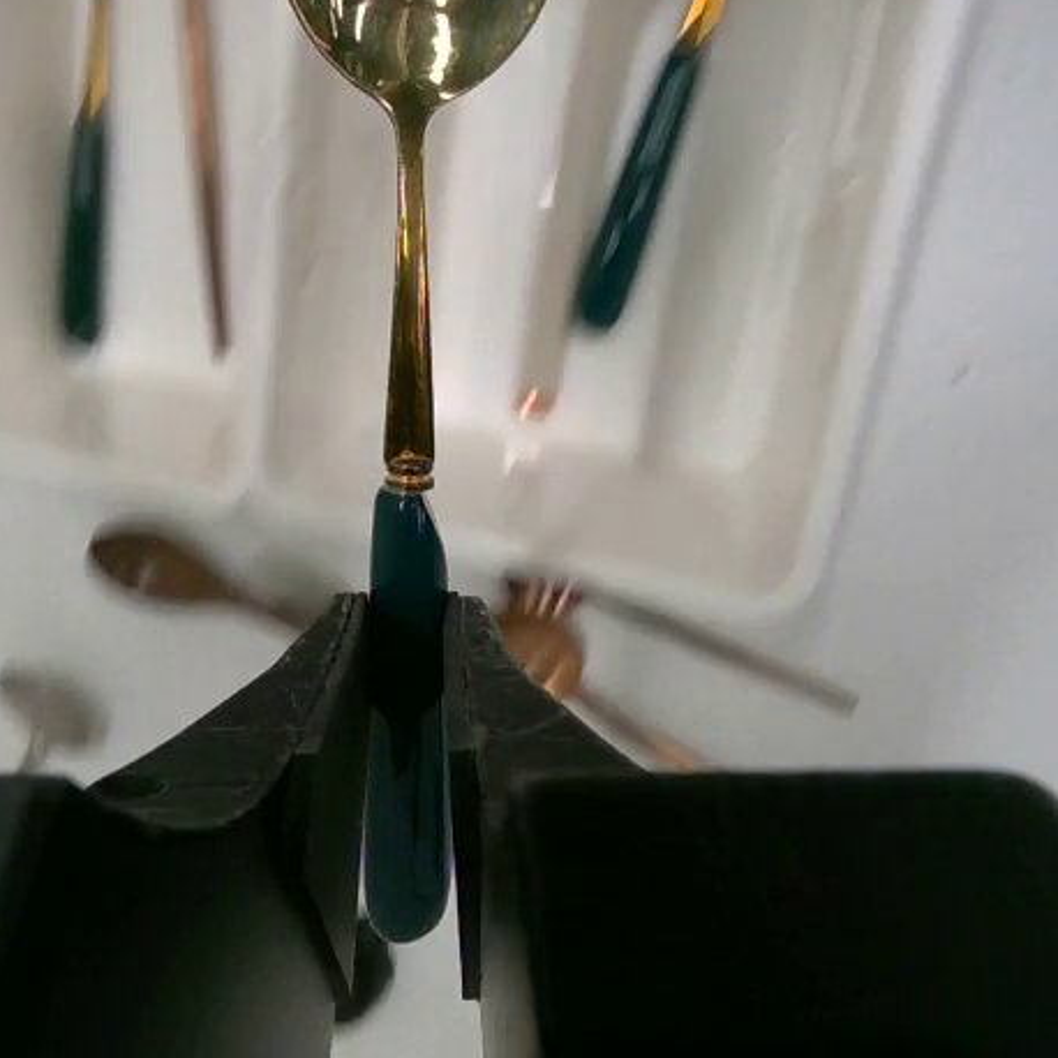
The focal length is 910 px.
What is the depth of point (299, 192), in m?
0.310
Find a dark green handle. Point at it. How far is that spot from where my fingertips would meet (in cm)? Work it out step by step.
Where the fingertips would meet: pixel (405, 615), depth ≈ 14.9 cm
Dark green handle: pixel (615, 255), depth ≈ 27.6 cm
Ahead = object depth - fingertip depth = 27.6 - 14.9 = 12.7 cm
Right of the fingertips ≈ 5.9 cm
Down from the fingertips ≈ -9.6 cm
Distance = sqrt(ahead^2 + right^2 + down^2) = sqrt(12.7^2 + 5.9^2 + (-9.6)^2) = 17.0 cm
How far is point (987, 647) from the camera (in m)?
0.279
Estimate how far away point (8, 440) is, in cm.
26.4
